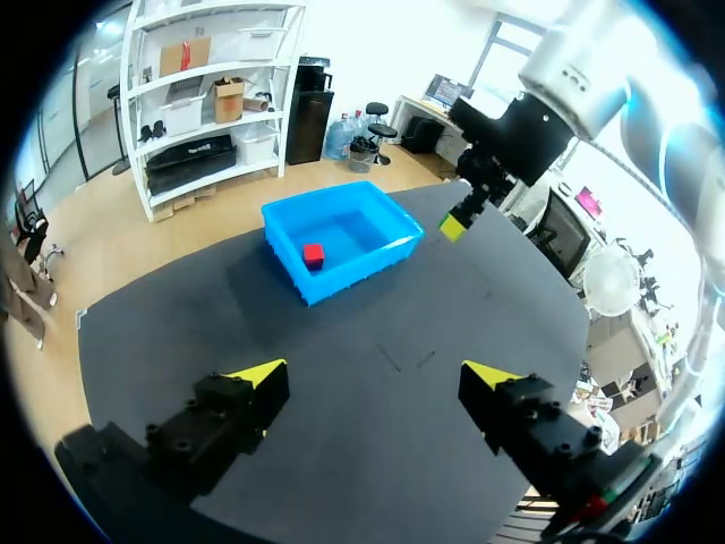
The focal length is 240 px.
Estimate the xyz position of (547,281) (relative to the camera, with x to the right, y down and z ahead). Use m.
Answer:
(0.518, 0.012, 0.572)

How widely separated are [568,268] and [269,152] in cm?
215.1

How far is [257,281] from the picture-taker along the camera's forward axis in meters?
0.337

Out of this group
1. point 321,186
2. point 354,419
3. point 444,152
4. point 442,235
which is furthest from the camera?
point 444,152

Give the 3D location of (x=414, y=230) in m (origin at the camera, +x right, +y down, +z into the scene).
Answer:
(0.071, -0.082, 0.409)

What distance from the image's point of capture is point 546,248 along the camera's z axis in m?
1.263

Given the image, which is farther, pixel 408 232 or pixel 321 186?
pixel 321 186

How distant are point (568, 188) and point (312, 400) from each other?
2.687m

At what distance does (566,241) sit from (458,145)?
6.841 feet

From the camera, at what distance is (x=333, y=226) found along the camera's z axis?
444mm

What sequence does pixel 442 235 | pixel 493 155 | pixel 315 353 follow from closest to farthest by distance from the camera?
pixel 493 155 → pixel 315 353 → pixel 442 235

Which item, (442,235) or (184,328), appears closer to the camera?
(184,328)

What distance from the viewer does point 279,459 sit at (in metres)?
0.197

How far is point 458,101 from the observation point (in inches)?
6.64

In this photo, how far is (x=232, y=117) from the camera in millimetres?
1010

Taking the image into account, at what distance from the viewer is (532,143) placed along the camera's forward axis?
0.478ft

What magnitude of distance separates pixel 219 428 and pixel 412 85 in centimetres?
297.7

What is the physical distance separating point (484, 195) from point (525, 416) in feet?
0.575

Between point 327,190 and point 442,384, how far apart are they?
0.370 metres

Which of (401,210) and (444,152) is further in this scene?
(444,152)

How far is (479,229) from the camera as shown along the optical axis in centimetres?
61.0

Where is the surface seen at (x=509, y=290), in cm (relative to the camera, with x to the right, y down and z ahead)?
(31.4, 3.1, 48.9)

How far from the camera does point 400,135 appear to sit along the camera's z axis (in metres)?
2.534
